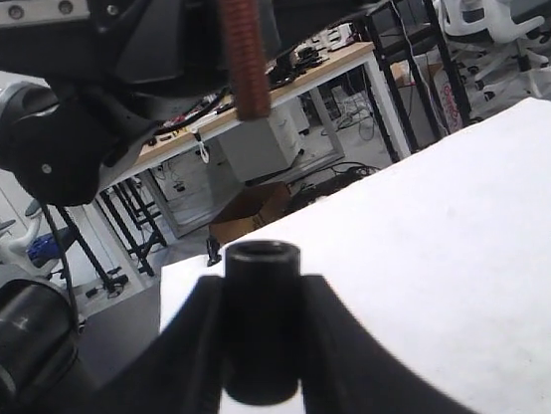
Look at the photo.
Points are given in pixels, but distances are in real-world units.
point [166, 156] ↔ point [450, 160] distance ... 4 ft.
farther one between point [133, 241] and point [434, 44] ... Point [133, 241].
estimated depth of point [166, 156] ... 6 ft.
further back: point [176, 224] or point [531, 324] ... Point [176, 224].
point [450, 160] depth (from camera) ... 2 ft.
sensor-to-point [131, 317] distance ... 2 ft.
